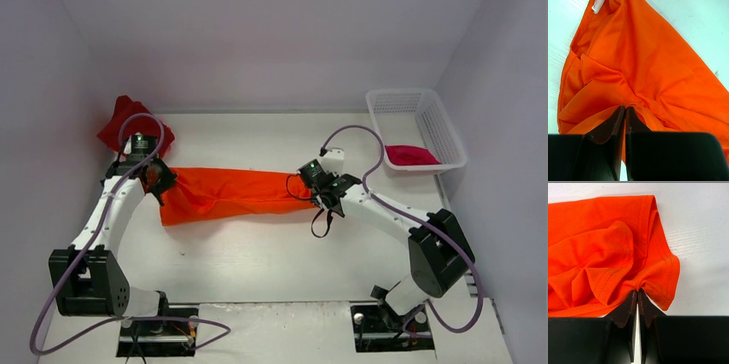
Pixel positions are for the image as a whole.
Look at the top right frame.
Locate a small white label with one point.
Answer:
(597, 5)

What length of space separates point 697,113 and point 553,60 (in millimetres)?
307

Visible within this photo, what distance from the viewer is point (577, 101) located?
9.07 inches

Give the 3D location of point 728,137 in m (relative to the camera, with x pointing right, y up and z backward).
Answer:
(0.230, -0.119, -0.385)

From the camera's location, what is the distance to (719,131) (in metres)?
0.371

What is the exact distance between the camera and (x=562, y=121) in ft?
0.783

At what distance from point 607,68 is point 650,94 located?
0.322ft

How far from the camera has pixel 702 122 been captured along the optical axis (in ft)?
1.136

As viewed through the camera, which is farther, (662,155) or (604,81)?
(604,81)

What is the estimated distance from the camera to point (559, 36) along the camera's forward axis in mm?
219

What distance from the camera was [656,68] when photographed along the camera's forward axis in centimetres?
27.2

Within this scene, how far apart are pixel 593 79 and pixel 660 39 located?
0.446 feet

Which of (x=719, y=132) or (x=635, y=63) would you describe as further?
(x=719, y=132)

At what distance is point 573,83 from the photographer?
0.228 meters

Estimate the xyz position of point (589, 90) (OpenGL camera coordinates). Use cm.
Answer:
(-7.8, 0.0, -23.2)

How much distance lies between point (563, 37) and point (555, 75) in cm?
6.2

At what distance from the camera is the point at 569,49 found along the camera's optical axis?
22.9 centimetres

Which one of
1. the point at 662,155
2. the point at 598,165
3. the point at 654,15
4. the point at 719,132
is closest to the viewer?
the point at 662,155
